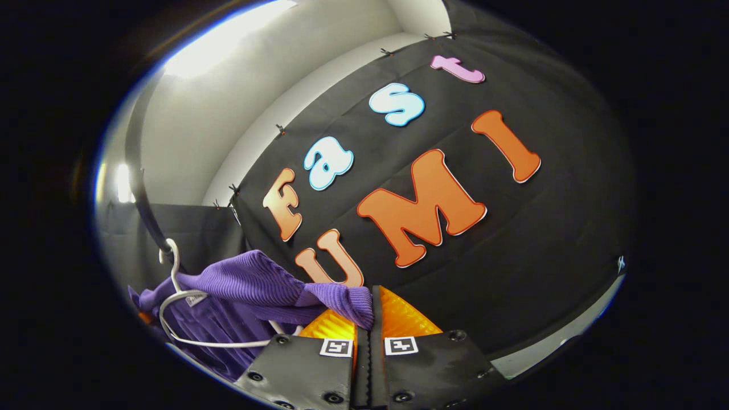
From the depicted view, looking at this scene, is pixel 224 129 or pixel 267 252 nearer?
pixel 267 252

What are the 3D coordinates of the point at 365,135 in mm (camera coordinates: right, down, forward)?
(-4, -349, 703)

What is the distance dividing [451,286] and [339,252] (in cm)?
44.9

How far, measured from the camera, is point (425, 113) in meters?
0.620

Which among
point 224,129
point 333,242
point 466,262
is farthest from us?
point 224,129

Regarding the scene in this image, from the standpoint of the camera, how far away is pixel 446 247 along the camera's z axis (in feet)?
1.843

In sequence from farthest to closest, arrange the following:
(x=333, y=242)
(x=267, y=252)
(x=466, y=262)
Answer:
(x=267, y=252) → (x=333, y=242) → (x=466, y=262)

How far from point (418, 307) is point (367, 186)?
56.3 centimetres

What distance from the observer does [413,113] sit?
637 mm

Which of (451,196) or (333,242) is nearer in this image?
(451,196)

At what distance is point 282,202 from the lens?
2.709ft

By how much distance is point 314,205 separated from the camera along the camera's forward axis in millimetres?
752

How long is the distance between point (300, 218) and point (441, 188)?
23.35 inches

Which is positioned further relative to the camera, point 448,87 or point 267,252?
point 267,252

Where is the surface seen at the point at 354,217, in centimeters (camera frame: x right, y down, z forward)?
(-4.6, 3.5, 67.5)

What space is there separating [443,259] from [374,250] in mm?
247

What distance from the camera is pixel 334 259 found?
2.268ft

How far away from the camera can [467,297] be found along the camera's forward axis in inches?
21.06

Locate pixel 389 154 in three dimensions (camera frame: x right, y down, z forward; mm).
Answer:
(86, -235, 653)

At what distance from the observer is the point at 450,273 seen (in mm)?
556

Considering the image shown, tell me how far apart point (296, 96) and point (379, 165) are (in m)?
1.372

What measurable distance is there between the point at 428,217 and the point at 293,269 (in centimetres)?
65.0

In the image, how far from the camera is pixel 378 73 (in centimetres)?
72.6
